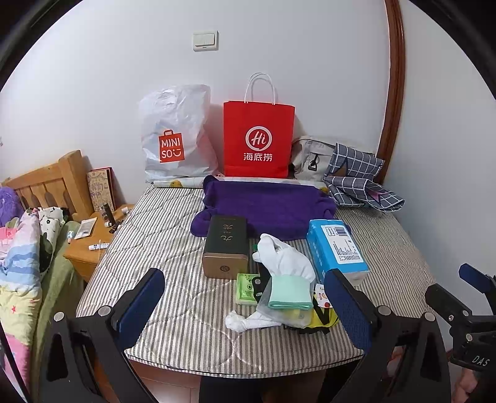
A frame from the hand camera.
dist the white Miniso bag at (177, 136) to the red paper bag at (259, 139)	262 millimetres.
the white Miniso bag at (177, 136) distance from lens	523 millimetres.
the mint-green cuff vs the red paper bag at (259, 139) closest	The mint-green cuff.
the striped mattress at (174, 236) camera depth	439 millimetres.
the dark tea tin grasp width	79 millimetres.
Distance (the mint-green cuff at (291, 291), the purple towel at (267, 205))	306 millimetres.
